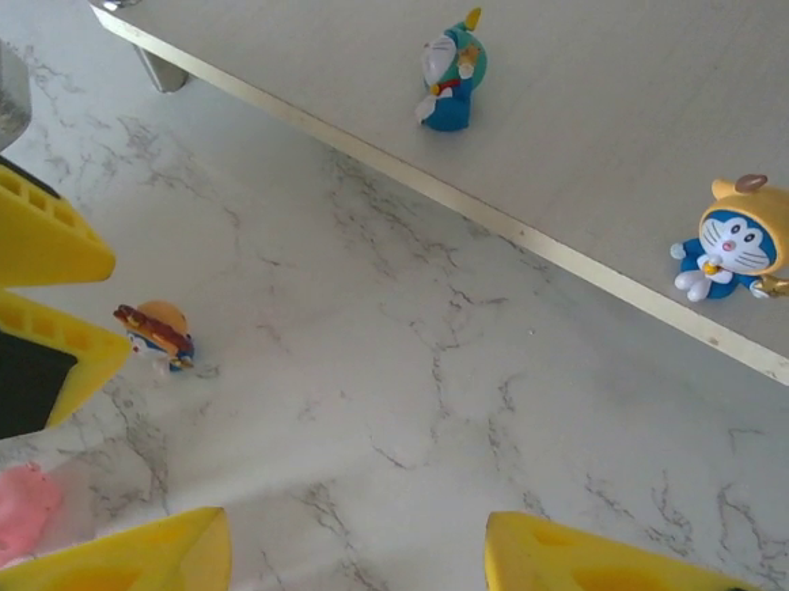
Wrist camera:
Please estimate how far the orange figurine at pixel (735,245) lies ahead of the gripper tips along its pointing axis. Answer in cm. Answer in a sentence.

The forward offset of the orange figurine at pixel (735,245) from the gripper's fingertips along the gripper's axis is 9.8 cm.

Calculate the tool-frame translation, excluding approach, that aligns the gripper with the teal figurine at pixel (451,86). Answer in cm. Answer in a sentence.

To line the gripper up with the teal figurine at pixel (451,86) in its own frame, it should move 3.9 cm to the right and 7.2 cm up.

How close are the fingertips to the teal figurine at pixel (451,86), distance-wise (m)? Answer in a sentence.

Measured at the fingertips, my distance to the teal figurine at pixel (451,86) is 0.201 m.

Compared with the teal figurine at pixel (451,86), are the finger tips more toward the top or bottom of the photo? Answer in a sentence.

The finger tips are nearer the bottom of the photo than the teal figurine at pixel (451,86).

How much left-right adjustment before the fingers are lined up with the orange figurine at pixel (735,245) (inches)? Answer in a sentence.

The left/right displacement of the orange figurine at pixel (735,245) relative to the tool tip is 4.8 in to the right.

